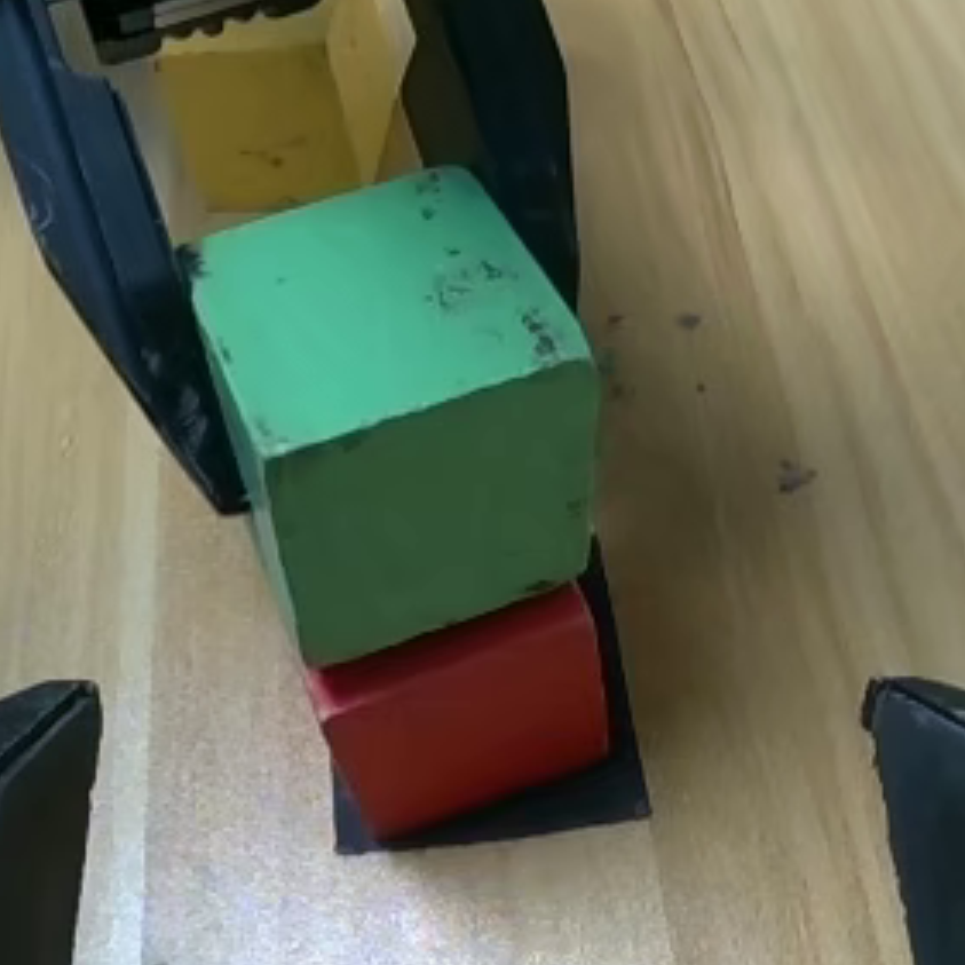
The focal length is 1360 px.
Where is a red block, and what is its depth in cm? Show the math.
Position in the image: (455, 712)
Edges: (335, 762), (606, 673)
Size in the image = sqrt((606 - 335)**2 + (762 - 673)**2) = 285 px
True size ~ 4.0 cm
Depth = focal length * true size / size in the image = 1360 * 4.0 / 285 = 19.1 cm
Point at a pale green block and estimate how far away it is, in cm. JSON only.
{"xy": [396, 437], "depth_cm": 15.3}
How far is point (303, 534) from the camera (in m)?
0.160
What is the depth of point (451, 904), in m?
0.203
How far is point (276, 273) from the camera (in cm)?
16.8
